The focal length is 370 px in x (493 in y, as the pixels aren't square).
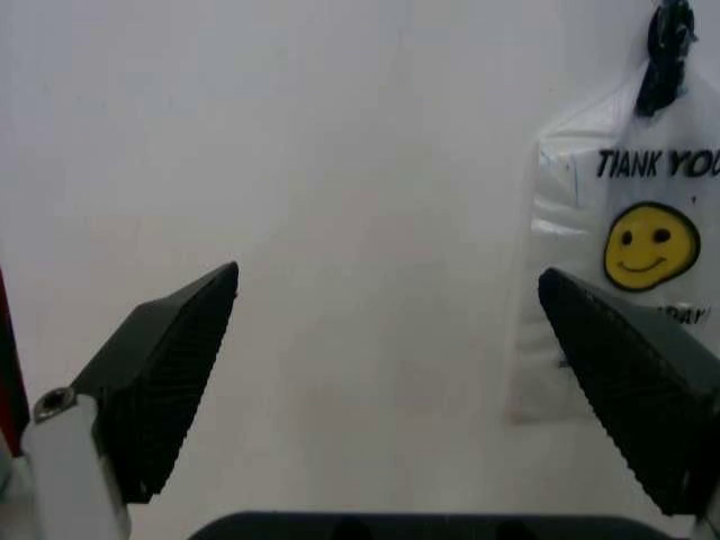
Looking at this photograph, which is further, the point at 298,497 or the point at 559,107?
the point at 298,497

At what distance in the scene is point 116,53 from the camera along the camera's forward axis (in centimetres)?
40.2

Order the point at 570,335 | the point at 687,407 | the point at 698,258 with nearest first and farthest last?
the point at 687,407 → the point at 570,335 → the point at 698,258

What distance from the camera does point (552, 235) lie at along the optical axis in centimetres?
45.4

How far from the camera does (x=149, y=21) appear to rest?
397 millimetres

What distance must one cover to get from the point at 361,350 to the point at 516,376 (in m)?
0.215

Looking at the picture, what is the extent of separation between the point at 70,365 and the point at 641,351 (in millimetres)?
588

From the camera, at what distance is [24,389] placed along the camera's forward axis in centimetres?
47.9

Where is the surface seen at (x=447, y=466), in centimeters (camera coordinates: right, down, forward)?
(12.9, 20.6, 52.5)

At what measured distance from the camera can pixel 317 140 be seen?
431 millimetres

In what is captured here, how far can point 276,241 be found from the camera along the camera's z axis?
0.452 metres

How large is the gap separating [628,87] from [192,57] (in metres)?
0.507

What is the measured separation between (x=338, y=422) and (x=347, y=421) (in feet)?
0.041

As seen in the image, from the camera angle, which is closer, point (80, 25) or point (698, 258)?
point (80, 25)

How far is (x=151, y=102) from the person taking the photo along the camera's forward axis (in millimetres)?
413

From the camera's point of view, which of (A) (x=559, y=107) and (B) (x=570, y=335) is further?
(A) (x=559, y=107)

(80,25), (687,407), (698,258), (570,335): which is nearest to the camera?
(687,407)

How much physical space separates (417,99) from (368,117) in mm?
60

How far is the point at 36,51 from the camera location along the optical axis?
0.398m

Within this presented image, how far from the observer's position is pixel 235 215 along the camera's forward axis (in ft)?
1.454

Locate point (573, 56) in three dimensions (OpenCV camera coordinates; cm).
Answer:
(25.4, -19.2, 42.7)

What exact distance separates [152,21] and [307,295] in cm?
28.8

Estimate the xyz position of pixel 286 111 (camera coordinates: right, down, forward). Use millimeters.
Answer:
(-82, -141, 423)
